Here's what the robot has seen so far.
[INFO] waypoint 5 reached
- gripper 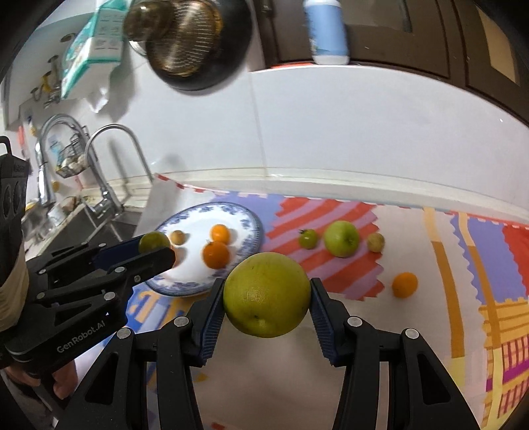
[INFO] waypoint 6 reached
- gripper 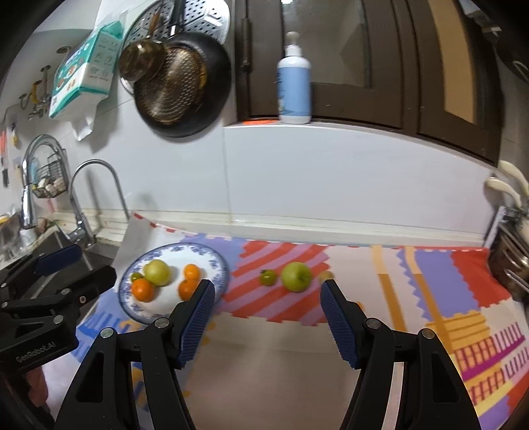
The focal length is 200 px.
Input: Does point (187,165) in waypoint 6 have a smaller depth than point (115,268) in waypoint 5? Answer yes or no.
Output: No
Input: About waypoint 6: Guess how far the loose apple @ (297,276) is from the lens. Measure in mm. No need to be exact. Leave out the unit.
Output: 306
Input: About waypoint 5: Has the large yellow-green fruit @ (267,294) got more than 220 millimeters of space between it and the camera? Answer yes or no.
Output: No
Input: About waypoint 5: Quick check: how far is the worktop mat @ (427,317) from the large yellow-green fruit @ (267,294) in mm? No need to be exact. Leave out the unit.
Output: 223
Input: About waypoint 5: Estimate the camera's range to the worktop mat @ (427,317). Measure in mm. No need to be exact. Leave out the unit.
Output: 171
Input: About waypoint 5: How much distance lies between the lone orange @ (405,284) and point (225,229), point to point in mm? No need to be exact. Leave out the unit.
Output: 262
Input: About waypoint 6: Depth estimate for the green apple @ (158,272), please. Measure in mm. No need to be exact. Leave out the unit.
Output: 315
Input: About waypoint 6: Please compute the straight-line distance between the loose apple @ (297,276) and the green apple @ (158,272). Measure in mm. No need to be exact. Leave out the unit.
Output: 237
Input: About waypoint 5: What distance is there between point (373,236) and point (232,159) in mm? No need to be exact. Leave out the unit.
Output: 299
